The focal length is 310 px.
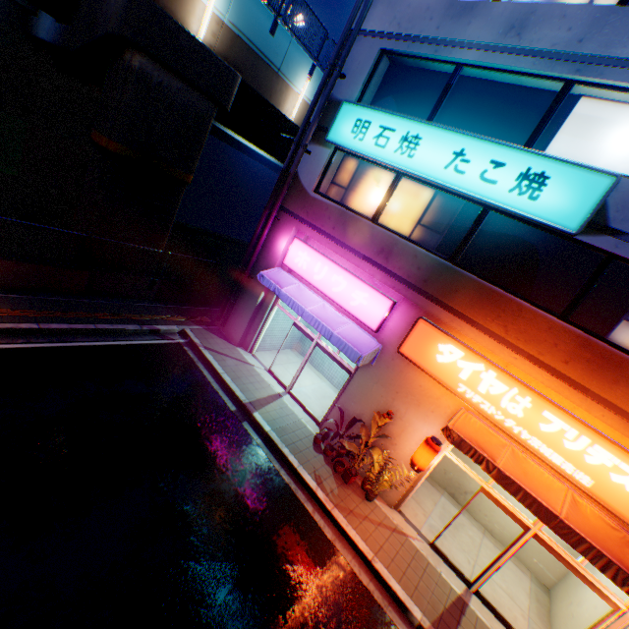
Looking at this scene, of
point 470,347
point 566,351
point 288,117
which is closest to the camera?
point 566,351

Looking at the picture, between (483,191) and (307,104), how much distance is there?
37.6 feet

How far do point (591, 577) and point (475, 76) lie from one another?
12.4 m

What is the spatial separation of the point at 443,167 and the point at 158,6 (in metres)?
9.70

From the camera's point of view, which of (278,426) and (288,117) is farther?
(288,117)

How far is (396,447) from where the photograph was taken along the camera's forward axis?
361 inches

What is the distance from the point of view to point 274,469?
8672mm

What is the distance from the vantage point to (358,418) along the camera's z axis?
9930mm

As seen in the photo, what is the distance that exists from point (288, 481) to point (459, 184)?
9.05 meters

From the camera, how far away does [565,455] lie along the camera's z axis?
679 cm

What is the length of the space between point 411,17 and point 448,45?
1.74 meters

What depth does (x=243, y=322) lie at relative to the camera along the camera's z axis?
1284 centimetres

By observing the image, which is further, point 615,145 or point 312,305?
point 312,305

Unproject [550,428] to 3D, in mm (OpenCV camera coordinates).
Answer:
(5229, 2533, 6957)

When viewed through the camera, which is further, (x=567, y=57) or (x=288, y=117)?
(x=288, y=117)

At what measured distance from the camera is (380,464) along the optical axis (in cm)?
918

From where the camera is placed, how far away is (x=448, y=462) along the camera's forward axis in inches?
440

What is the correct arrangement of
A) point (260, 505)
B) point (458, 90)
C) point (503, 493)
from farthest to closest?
point (503, 493) > point (458, 90) > point (260, 505)

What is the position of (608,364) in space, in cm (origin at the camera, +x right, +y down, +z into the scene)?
(597, 101, 638)

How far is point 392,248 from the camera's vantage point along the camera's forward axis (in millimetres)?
9188

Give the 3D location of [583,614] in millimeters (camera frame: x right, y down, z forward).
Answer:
(6387, 7134, 7473)

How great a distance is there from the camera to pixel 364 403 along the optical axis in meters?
9.83

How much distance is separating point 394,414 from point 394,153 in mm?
7622
